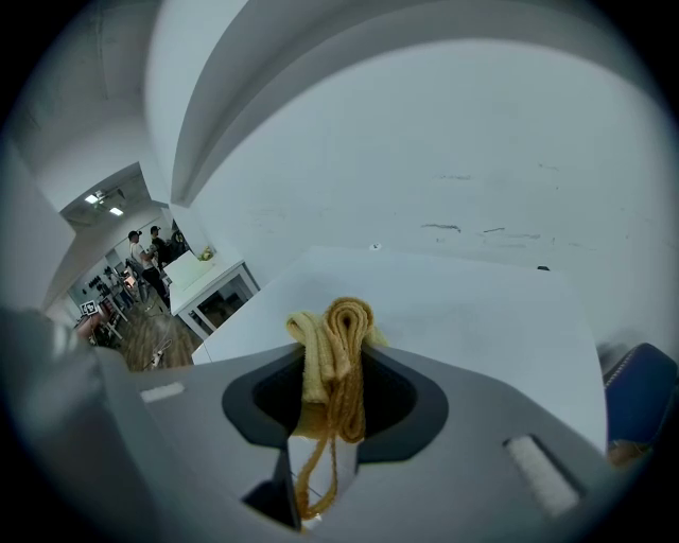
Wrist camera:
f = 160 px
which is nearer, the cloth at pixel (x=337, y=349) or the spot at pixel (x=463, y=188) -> cloth at pixel (x=337, y=349)
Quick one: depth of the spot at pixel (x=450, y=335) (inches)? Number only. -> 4.8
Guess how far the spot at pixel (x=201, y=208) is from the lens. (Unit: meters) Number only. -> 1.115
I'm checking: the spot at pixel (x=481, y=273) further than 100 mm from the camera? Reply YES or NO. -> YES
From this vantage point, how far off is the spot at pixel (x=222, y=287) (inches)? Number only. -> 75.2
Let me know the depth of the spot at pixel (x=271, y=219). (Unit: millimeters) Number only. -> 612
